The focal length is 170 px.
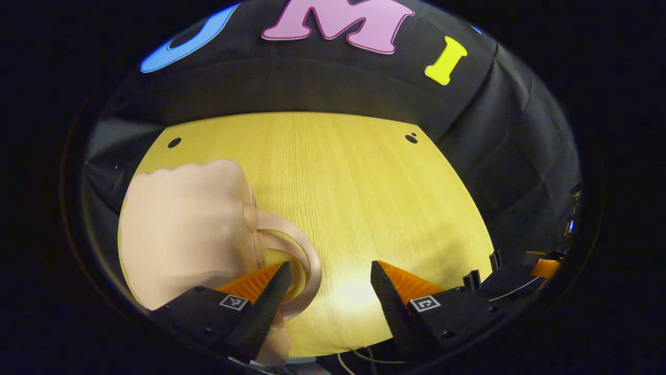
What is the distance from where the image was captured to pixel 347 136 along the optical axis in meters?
0.47

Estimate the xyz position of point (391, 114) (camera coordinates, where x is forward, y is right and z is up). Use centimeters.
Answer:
(57.4, 23.3, 35.1)

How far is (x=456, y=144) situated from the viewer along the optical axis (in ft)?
2.38

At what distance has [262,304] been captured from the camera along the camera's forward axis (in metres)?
0.07

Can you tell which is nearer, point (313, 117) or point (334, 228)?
point (334, 228)

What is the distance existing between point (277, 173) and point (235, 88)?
0.34 metres

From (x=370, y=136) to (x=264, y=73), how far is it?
397 millimetres

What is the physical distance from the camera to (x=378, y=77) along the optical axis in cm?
39.6

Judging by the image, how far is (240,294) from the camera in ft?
0.24

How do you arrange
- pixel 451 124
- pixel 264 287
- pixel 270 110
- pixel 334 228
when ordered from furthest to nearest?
pixel 451 124 > pixel 270 110 > pixel 334 228 > pixel 264 287

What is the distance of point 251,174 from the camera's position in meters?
0.33

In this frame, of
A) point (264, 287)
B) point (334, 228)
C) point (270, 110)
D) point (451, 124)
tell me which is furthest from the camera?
point (451, 124)

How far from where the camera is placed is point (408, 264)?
0.29m

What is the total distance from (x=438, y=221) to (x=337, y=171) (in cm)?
30.3

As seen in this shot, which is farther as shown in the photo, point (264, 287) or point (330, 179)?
point (330, 179)

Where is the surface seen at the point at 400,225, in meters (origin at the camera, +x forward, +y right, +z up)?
(0.338, 0.147, -0.083)

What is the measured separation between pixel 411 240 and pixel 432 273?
0.11 meters

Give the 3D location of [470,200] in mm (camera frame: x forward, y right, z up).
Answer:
(451, 494, -34)

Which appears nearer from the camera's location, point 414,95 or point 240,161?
point 240,161

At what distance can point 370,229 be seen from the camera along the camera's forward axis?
0.32 metres

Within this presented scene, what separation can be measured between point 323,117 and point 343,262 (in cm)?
49.2

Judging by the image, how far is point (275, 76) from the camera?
0.34m

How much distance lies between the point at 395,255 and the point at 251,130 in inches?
20.05
